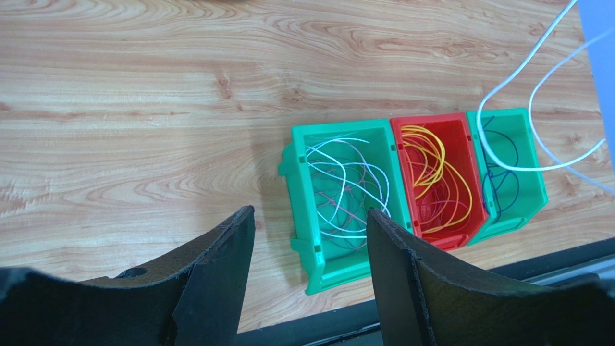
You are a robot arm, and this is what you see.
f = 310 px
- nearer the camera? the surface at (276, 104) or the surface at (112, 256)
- The surface at (112, 256)
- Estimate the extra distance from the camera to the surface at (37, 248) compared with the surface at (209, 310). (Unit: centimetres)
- Approximately 20.6 centimetres
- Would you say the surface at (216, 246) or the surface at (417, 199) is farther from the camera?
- The surface at (417, 199)
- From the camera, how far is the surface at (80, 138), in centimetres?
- Approximately 31.4 centimetres
